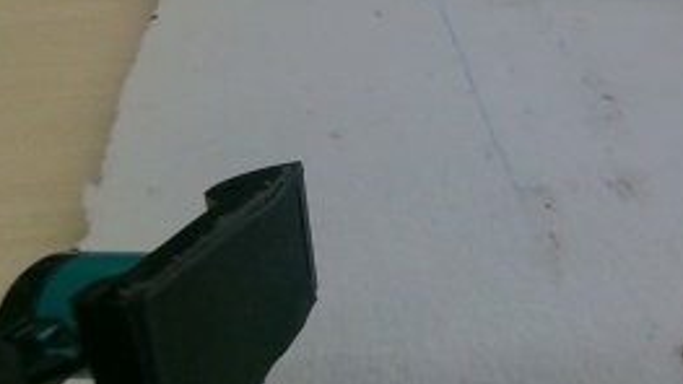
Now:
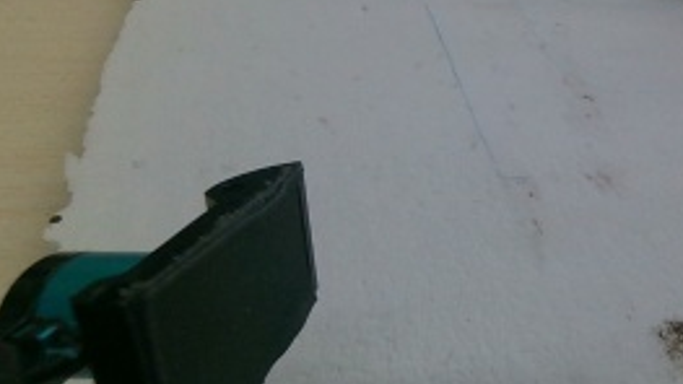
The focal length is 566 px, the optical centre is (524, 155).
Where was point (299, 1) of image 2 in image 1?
[312, 11]
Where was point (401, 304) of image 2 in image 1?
[413, 329]
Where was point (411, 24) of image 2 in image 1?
[425, 29]
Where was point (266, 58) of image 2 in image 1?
[278, 73]
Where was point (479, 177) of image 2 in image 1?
[494, 190]
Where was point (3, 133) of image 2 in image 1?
[30, 161]
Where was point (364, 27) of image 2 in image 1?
[377, 34]
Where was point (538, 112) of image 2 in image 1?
[556, 116]
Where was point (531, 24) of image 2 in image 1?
[549, 21]
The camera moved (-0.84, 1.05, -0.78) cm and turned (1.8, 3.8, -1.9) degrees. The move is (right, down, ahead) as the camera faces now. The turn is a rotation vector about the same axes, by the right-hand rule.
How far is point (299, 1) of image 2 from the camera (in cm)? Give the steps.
Match in image 1: (312, 11)
Lens distortion: small
With the camera's turn undone = (312, 11) rotated by (-1.8, -3.8, 1.9) degrees = (275, 18)
Disparity in x = 275 - 299 = -24 px
Pixels from centre = 275 - 524 = -249 px
Depth = (focal length · move right - pixels from centre · move ahead) / disparity = (566 · (-0.84) - (-249) · (-0.78)) / (-24) = (-475.44 - 194.22) / (-24) = -669.66 / (-24) = 27.9 cm
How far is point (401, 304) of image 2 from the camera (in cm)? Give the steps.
Match in image 1: (413, 329)
Lens distortion: small
With the camera's turn undone = (413, 329) rotated by (-1.8, -3.8, 1.9) degrees = (366, 347)
Disparity in y = 347 - 304 = 43 px
Pixels from centre = 347 - 155 = 192 px
Depth = (focal length · move down - pixels from centre · move ahead) / disparity = (566 · 1.05 - 192 · (-0.78)) / 43 = (594.3 - (-149.76)) / 43 = 744.06 / 43 = 17.3 cm
